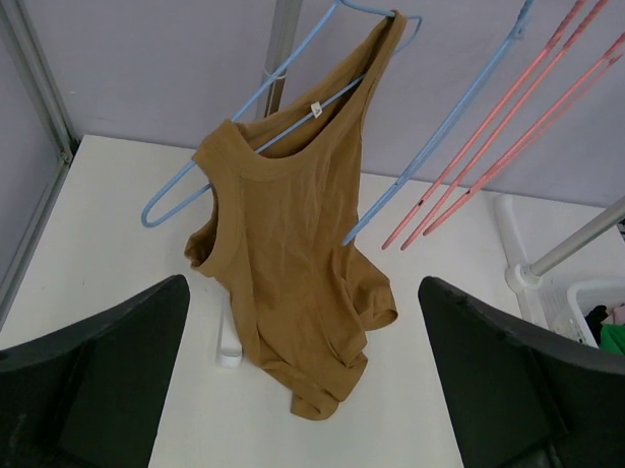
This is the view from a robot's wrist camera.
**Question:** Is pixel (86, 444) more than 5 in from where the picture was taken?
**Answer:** no

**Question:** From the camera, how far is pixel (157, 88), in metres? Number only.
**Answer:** 0.619

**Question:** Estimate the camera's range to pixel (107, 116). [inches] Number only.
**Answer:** 26.1

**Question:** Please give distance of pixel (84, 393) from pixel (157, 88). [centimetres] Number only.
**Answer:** 62.9

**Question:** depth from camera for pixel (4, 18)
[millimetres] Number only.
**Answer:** 495

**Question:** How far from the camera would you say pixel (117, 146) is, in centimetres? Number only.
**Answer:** 69.2

